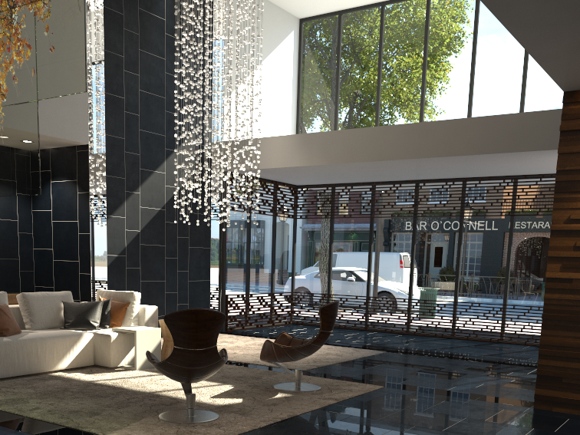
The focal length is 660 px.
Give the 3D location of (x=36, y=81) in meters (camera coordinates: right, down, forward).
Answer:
(-1.56, -0.81, 4.36)

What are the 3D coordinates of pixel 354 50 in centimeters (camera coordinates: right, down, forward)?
(119, -301, 1342)

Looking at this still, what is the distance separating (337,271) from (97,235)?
17.2 ft

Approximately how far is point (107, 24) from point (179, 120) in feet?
5.80

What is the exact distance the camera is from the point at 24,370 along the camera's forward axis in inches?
263

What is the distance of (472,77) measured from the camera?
476 inches

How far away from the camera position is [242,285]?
12.4m

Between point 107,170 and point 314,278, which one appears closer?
point 107,170

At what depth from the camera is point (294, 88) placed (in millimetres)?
13952

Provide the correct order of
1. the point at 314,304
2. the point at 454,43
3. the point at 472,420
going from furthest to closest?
the point at 314,304, the point at 454,43, the point at 472,420

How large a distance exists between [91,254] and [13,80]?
17.2 feet

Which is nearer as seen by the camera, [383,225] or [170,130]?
[170,130]

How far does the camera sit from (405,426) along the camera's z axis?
16.8ft

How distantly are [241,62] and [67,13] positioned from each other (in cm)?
842

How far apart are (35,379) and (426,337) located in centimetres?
742

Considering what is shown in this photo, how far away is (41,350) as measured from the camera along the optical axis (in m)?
6.86

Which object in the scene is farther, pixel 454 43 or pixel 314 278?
pixel 314 278

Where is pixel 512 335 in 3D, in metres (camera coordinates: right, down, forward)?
(3.83, 2.00, 11.26)

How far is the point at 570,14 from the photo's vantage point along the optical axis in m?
4.41

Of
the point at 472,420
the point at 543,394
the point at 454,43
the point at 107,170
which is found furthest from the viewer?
the point at 454,43

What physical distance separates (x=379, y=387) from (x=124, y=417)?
2820mm

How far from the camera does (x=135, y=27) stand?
1039 centimetres

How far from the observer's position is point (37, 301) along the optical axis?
7598 millimetres
